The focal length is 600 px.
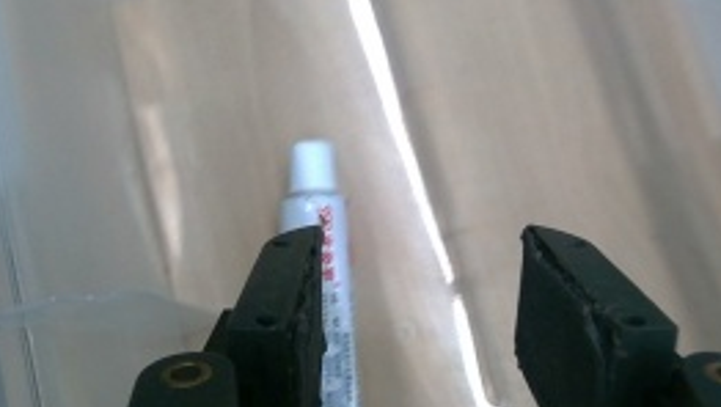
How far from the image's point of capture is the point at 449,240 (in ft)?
0.660

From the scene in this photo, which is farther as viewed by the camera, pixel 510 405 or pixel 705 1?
pixel 705 1

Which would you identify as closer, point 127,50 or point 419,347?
point 419,347

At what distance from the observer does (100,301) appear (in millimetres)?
193

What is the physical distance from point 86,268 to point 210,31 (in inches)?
3.63

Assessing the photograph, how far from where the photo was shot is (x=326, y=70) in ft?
0.706

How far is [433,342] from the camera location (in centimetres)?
19.3

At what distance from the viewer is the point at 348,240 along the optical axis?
0.198 m

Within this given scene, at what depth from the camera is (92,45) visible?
0.214 metres

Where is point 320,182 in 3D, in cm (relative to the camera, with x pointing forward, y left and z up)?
(19.2, 1.3, 0.6)

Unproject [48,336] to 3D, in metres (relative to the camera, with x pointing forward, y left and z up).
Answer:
(0.189, 0.099, -0.042)

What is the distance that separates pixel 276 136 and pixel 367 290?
0.062m

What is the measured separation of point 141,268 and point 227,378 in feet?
0.456

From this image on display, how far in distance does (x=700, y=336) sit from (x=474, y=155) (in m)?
0.098

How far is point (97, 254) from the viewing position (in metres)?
0.197

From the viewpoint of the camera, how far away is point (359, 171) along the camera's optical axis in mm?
206

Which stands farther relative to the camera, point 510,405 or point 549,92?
point 549,92

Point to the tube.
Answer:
(331, 320)
